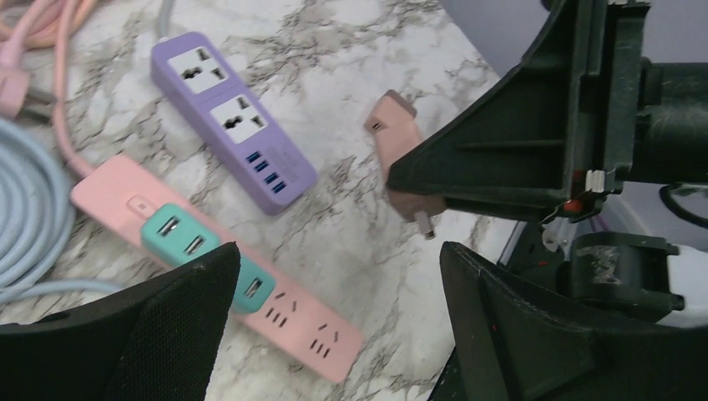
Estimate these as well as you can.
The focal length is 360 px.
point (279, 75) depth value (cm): 35.5
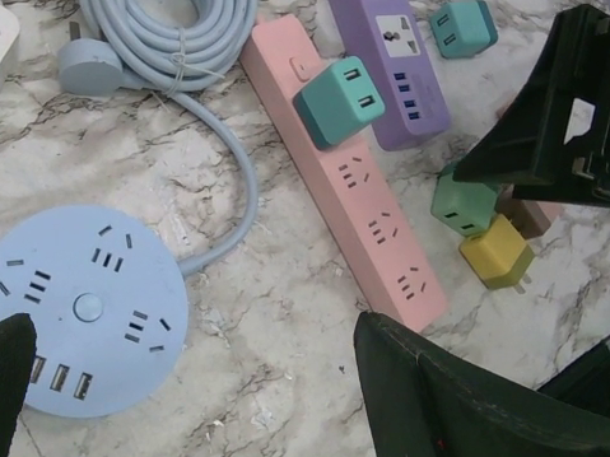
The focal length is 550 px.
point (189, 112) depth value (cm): 35.5
